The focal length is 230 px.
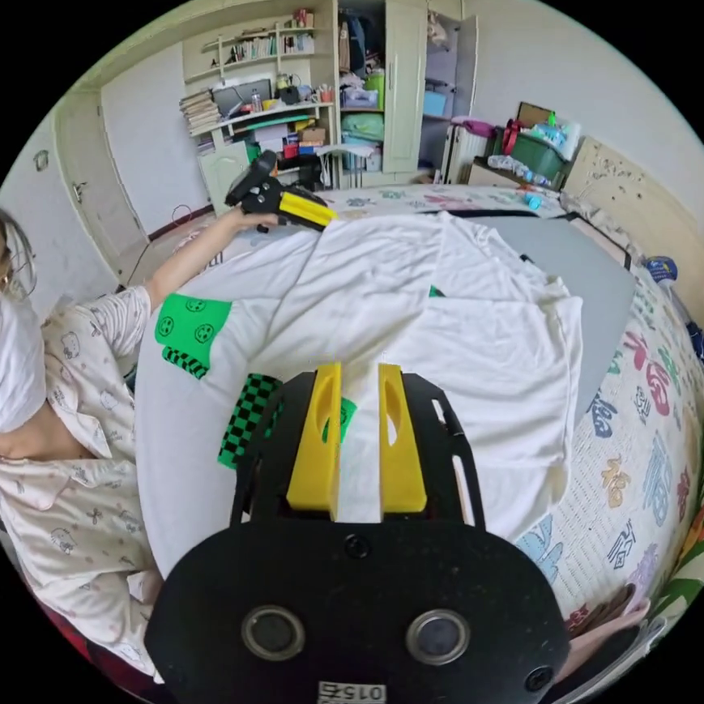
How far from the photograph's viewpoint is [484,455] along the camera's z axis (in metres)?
0.220

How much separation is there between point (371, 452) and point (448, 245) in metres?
0.498

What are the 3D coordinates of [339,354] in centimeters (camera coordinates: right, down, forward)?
(-1.7, 0.3, 30.3)

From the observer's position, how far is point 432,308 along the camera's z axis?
13.98 inches

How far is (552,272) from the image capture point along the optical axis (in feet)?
1.565

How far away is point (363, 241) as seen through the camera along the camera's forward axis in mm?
499

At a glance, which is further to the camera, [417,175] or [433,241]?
[417,175]

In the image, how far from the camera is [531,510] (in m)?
0.187

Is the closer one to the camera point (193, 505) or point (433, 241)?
point (193, 505)

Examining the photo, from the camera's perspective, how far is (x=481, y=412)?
25.3cm

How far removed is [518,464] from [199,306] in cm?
51.3

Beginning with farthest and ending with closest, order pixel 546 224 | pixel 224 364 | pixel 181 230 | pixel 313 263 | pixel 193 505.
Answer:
pixel 181 230 > pixel 546 224 > pixel 313 263 > pixel 224 364 > pixel 193 505

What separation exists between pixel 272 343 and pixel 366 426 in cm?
17.6

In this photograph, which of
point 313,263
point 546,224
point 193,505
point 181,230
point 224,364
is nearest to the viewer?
point 193,505

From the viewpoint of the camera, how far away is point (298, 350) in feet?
1.022

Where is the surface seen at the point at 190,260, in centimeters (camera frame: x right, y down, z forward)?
(-39.6, -23.1, 46.6)

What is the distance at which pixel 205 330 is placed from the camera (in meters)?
0.323

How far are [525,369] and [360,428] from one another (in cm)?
26.7

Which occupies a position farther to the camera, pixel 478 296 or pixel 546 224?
pixel 546 224

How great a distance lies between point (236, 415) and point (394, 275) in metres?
0.351

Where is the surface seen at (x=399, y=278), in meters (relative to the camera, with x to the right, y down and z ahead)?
(0.088, -0.138, 0.413)

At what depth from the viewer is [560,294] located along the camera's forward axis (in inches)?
15.37

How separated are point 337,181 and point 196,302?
2932mm
